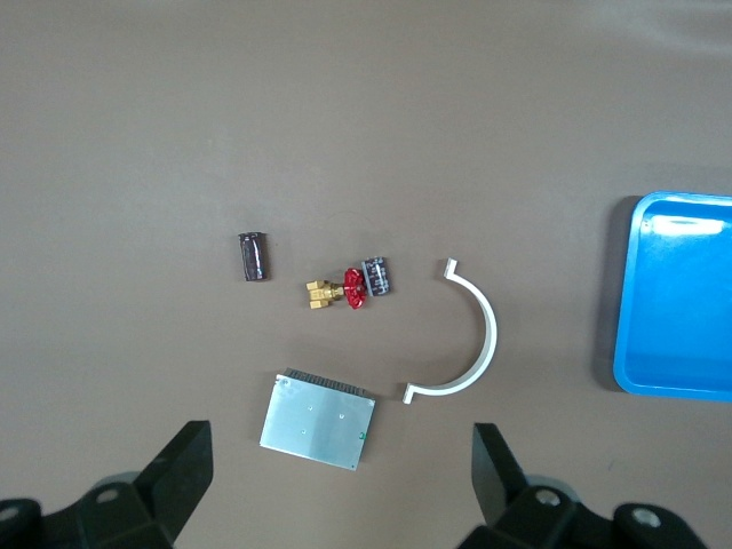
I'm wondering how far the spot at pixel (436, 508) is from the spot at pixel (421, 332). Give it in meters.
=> 0.250 meters
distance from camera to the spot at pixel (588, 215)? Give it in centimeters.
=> 58.6 centimeters
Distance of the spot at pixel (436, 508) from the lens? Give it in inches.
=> 24.2 inches
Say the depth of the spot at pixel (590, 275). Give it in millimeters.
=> 592 millimeters
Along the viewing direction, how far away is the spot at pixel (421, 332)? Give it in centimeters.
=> 59.7 centimeters
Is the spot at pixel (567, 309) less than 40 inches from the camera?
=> Yep
